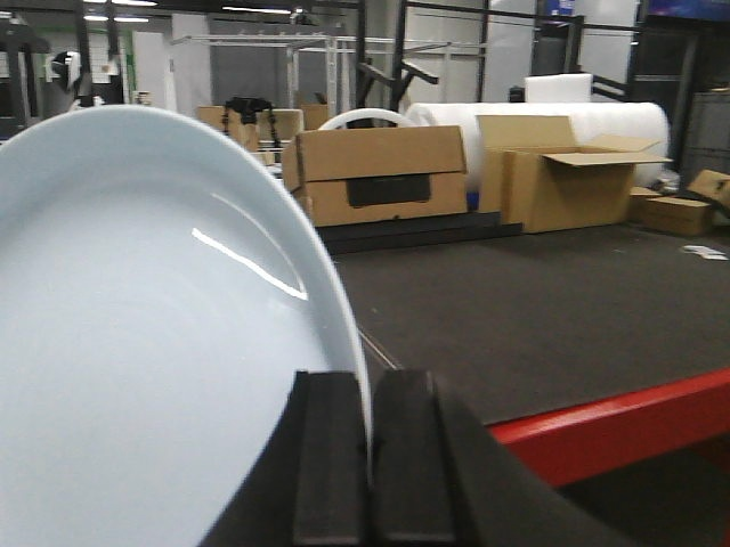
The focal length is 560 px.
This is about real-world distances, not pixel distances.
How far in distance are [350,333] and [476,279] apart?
124.5 cm

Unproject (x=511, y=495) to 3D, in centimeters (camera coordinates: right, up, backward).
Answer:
(1.9, -3.1, -7.2)

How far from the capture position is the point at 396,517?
0.074m

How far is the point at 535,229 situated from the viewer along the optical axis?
1732mm

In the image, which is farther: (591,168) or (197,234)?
(591,168)

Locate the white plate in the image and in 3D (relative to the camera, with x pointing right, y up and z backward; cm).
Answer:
(138, 342), at (-6.6, -2.6, -16.6)

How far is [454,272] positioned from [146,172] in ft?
4.187

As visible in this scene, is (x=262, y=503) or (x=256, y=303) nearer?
(x=262, y=503)

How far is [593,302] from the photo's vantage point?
118.4 centimetres

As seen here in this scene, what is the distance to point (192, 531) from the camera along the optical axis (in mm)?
158

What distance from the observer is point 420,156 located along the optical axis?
1.366 m

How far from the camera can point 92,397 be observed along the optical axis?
0.543 feet

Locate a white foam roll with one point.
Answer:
(611, 121)

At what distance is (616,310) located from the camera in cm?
113.8

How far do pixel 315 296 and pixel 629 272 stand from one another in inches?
54.22

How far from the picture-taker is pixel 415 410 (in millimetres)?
97

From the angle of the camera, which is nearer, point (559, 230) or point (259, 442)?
point (259, 442)

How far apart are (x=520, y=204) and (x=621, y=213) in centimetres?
40.9

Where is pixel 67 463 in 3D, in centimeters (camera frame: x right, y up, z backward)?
(-8.5, -6.0, -16.3)
